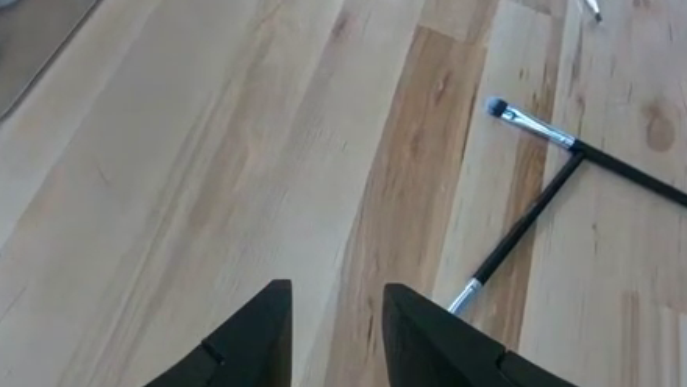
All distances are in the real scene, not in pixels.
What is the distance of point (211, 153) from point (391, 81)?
0.11m

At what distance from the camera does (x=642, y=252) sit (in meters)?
0.27

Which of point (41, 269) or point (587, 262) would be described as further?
point (587, 262)

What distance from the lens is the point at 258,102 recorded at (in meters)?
0.25

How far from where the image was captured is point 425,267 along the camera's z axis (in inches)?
9.28

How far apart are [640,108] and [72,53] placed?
1.040 feet

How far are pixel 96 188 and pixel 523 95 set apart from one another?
0.23 metres

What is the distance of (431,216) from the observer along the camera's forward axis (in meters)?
0.25

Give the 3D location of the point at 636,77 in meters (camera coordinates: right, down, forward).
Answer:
(0.176, -0.070, 0.329)

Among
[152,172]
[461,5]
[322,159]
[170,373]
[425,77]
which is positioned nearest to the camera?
[170,373]

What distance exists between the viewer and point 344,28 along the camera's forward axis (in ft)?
0.95

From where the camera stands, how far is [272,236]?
0.22m

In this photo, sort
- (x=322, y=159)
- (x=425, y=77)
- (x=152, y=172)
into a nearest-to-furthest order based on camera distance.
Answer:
1. (x=152, y=172)
2. (x=322, y=159)
3. (x=425, y=77)

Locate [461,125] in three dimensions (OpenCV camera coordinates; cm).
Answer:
(6.2, -3.6, 27.9)

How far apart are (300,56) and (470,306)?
153mm

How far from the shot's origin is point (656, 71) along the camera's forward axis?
0.34 metres

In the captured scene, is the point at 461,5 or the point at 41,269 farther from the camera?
the point at 461,5

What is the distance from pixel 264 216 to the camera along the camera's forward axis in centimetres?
22.7

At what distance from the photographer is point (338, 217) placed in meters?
0.24

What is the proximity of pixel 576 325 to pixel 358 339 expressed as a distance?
4.16 inches

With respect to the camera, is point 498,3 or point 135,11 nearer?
point 135,11

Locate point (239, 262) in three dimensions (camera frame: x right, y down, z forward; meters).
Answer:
(-0.045, 0.030, 0.214)

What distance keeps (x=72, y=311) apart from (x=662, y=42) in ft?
1.24
